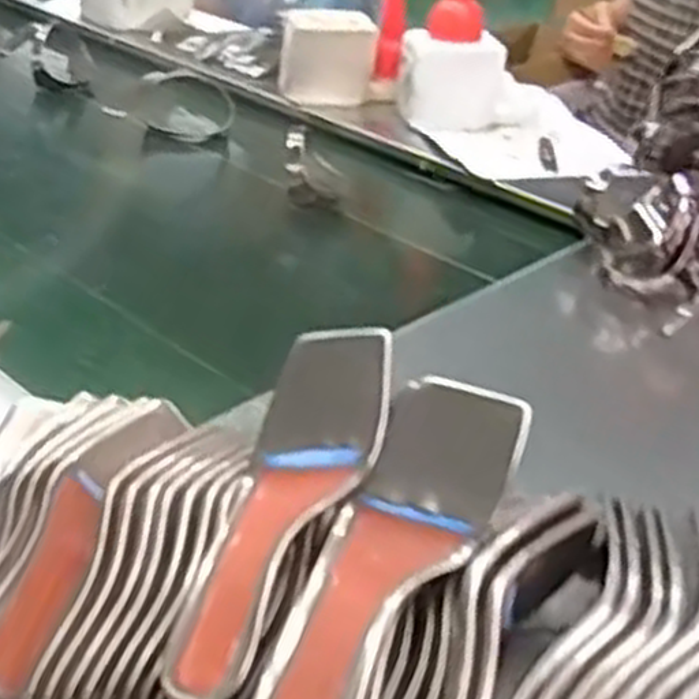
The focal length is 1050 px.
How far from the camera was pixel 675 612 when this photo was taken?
1.885 ft

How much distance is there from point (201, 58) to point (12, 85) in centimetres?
29.2

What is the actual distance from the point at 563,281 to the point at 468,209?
0.810ft

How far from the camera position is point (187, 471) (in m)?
0.627

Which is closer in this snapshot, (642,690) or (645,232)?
(642,690)

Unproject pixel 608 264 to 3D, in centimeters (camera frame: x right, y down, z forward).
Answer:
(25.8, -8.6, 109.0)

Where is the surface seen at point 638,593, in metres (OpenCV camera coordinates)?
(0.155, 0.132, 0.585)

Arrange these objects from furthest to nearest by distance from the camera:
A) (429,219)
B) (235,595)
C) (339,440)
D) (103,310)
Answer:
1. (429,219)
2. (103,310)
3. (339,440)
4. (235,595)

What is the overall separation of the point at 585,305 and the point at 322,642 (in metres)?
0.682

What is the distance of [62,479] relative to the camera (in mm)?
634

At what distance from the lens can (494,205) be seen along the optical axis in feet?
4.302

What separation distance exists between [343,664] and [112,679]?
0.122m

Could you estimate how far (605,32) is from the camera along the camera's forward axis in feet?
4.623

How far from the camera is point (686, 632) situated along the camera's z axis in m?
0.570

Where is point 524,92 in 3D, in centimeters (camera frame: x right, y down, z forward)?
(23.8, -35.3, 147.5)

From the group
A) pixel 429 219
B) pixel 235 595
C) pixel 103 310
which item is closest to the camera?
pixel 235 595

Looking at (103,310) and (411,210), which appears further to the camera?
(411,210)

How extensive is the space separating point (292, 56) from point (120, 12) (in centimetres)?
41.7

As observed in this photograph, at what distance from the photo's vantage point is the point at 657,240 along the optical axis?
1.037 meters

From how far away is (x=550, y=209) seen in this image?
49.66 inches

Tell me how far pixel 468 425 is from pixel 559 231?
542 mm

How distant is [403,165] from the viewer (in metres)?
1.411

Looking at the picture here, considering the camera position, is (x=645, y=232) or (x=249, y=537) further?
(x=645, y=232)
